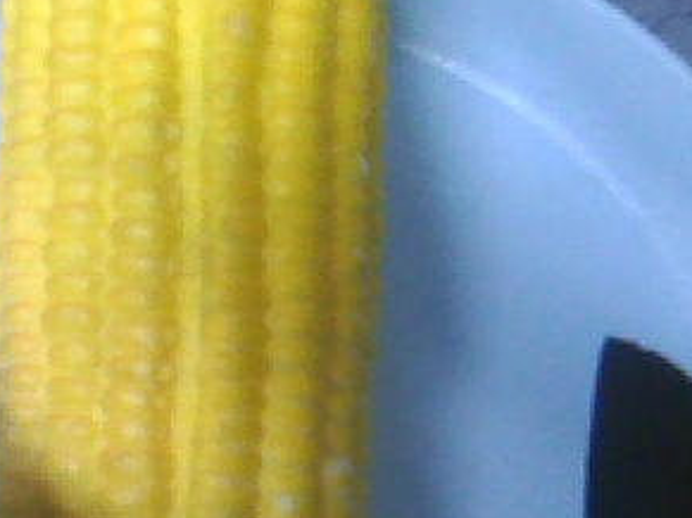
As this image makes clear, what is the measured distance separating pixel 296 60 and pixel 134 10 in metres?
0.02

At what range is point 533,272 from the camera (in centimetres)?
18.4

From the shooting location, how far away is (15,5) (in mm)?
139

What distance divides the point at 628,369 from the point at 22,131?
0.10 metres

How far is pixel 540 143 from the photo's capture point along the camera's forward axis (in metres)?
0.18

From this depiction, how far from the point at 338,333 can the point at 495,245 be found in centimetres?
5.1

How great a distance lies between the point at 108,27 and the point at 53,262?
1.10 inches

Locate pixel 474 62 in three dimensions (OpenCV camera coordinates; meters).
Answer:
(0.020, -0.031, 0.183)

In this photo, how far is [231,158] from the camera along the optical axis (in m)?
0.13

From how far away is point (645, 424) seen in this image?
107mm

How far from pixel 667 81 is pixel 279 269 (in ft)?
0.23

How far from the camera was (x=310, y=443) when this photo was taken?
0.452 ft

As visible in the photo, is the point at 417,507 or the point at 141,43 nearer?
the point at 141,43

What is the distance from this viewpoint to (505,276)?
0.604ft

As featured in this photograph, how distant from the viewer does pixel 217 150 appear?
0.433 feet

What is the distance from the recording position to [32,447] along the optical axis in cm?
13.4

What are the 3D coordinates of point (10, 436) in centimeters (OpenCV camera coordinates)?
(-3.9, 2.0, 13.5)

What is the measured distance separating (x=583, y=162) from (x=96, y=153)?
8.2 centimetres

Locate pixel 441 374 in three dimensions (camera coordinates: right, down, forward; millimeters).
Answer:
(14, 17, 183)

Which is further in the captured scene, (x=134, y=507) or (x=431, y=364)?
(x=431, y=364)

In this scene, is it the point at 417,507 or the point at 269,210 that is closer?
the point at 269,210
